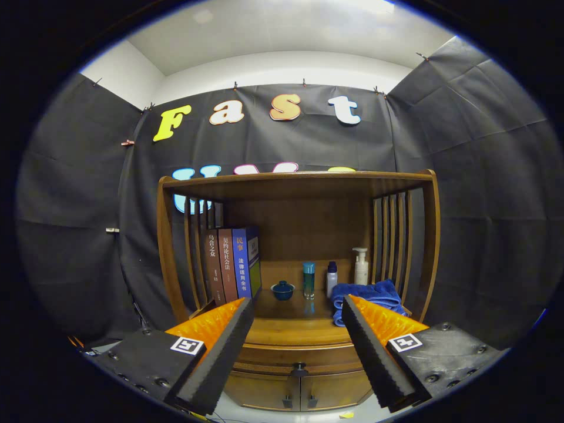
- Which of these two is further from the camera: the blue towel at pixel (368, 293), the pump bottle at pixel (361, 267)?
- the pump bottle
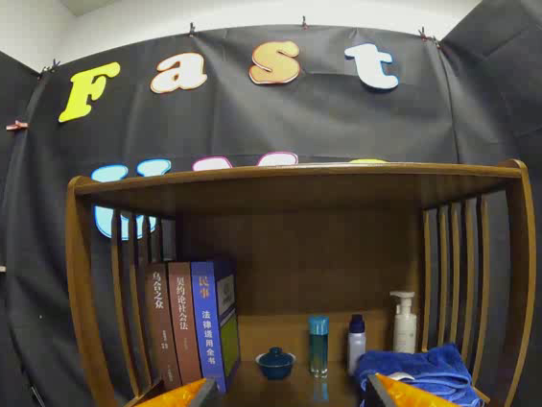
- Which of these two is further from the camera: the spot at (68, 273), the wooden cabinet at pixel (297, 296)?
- the wooden cabinet at pixel (297, 296)
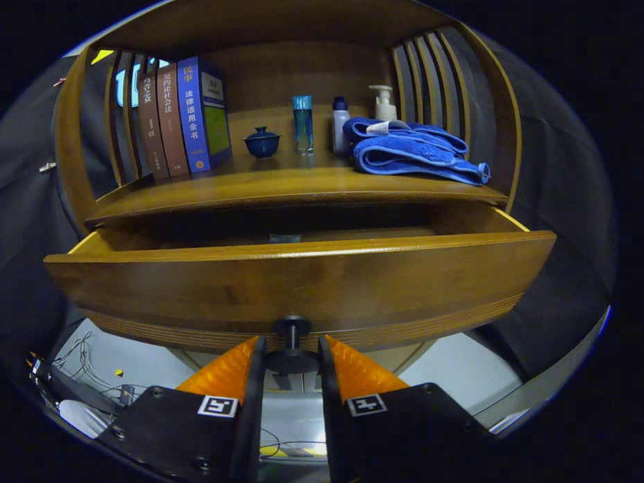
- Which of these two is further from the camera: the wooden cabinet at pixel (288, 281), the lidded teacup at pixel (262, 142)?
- the lidded teacup
